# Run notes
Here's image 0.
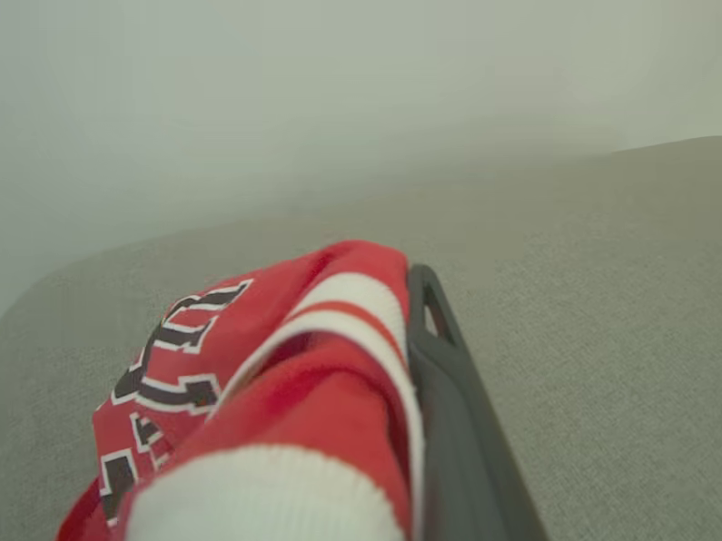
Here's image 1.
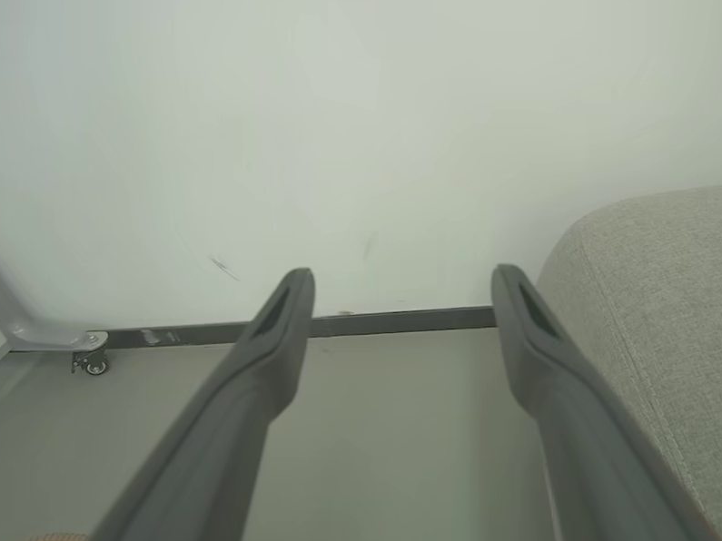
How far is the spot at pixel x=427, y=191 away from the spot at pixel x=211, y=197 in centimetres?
32.6
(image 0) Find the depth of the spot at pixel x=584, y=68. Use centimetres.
65.3
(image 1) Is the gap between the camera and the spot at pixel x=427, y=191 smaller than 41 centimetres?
No.
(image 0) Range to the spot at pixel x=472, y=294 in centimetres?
32.2
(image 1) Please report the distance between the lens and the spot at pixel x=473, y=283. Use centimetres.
71.9
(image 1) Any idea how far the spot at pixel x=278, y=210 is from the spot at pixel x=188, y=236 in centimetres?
16.5
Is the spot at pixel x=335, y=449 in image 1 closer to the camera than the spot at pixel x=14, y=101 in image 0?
No.
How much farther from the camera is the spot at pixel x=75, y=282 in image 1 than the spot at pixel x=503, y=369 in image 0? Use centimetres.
54.5
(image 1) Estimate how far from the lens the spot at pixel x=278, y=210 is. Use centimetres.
68.4
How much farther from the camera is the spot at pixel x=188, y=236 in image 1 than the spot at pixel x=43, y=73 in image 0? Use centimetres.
30.3
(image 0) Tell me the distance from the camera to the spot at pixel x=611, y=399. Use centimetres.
27.5
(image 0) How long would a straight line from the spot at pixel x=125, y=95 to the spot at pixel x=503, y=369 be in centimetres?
45.9
